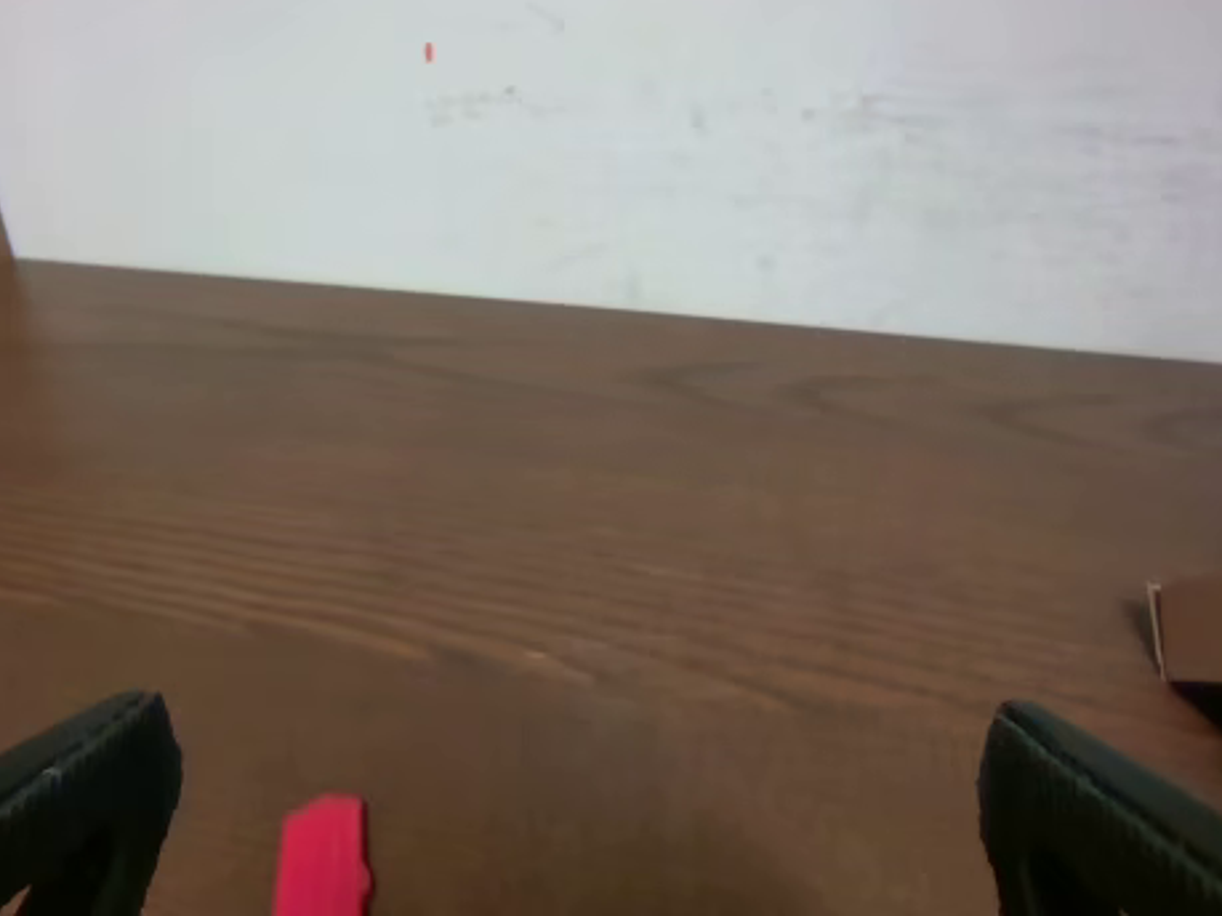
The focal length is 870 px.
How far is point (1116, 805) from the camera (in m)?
0.072
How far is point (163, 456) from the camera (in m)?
0.449
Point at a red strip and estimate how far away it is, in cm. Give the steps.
Pixel: (326, 874)
Edges: (280, 856), (363, 856)
Size in pixels = 363 - 280 = 83 px
Real size ≈ 2.5 cm
Distance = focal length × real size / size in pixels = 870 × 2.5 / 83 = 26.2 cm
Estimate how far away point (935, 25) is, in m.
0.495
